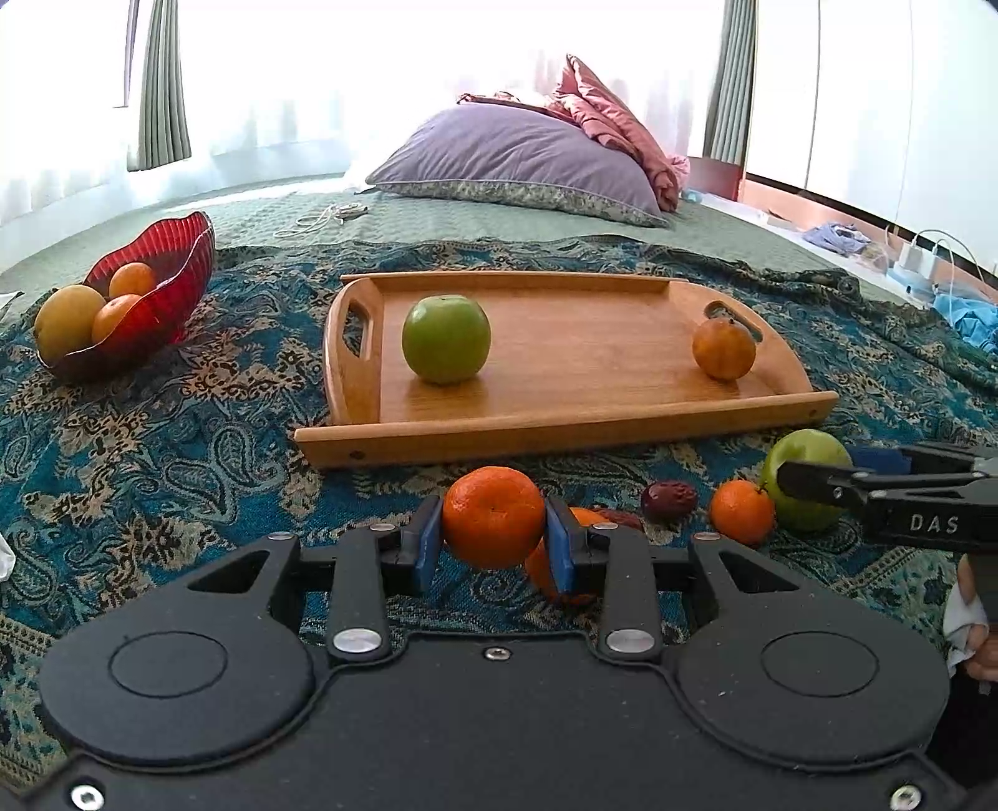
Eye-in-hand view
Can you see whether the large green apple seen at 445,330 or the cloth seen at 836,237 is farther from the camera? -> the cloth
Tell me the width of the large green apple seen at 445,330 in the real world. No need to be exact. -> roughly 5 cm
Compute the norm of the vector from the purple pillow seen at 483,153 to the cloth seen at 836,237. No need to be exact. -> roughly 95 cm
